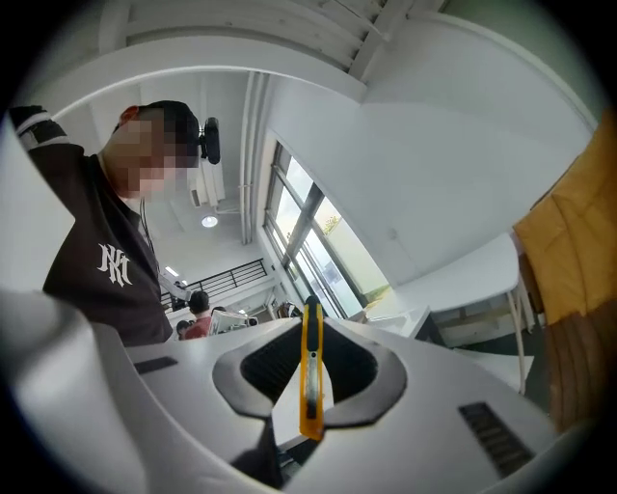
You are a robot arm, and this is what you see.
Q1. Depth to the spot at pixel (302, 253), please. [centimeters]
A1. The camera is 381.4 centimeters from the spot at pixel (302, 253).

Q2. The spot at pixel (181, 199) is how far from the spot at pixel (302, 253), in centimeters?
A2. Just about 488.2 centimeters.

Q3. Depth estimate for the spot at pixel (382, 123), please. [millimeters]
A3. The spot at pixel (382, 123) sits about 1080 millimeters away.

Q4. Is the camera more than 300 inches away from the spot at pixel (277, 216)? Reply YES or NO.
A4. NO

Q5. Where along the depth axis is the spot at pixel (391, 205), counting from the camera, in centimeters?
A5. Close to 133.3 centimeters.

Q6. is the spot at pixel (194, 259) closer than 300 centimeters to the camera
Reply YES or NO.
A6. NO

